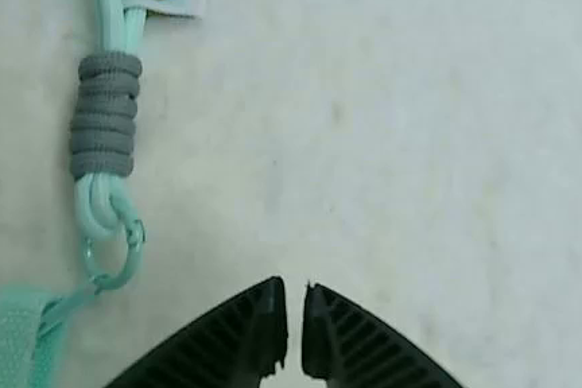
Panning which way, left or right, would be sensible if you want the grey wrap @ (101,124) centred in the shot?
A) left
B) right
A)
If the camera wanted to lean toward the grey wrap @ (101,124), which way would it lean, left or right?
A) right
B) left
B)
